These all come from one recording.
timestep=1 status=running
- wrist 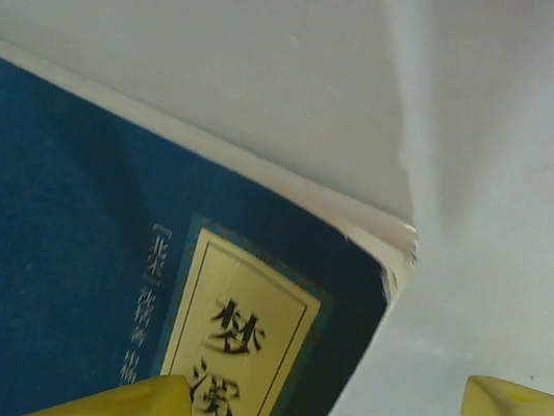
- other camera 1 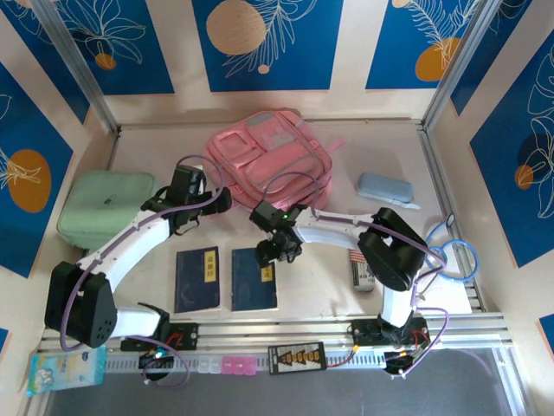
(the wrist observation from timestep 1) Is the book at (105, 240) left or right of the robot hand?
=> Left
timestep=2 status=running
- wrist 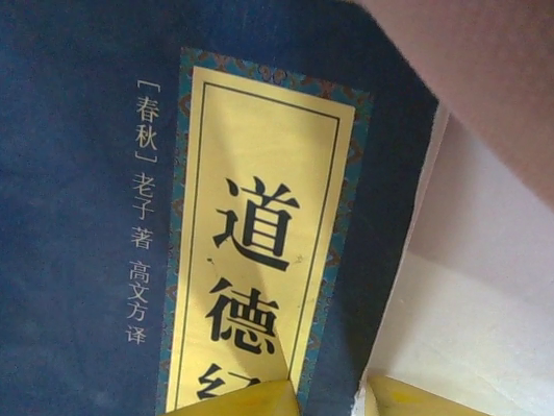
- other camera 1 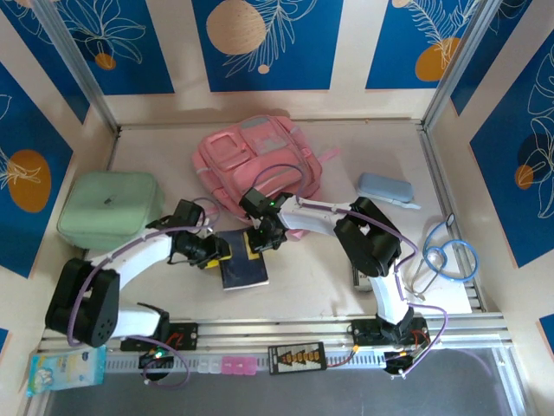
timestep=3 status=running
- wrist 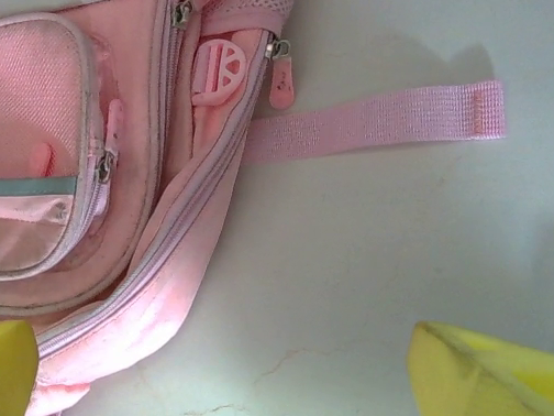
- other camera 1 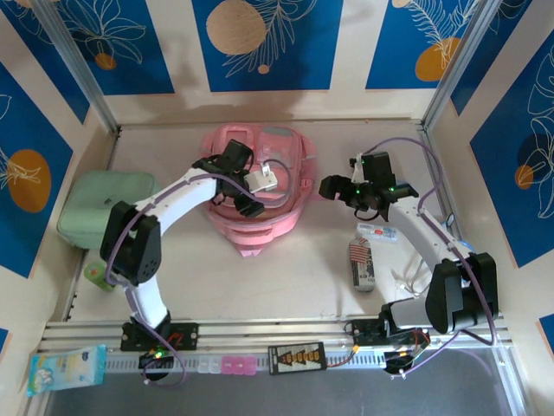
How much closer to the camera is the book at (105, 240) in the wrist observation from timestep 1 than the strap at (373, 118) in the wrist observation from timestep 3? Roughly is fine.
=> 0.12 meters
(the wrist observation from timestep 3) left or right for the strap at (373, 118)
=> Right
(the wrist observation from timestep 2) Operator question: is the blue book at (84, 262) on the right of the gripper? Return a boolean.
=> False
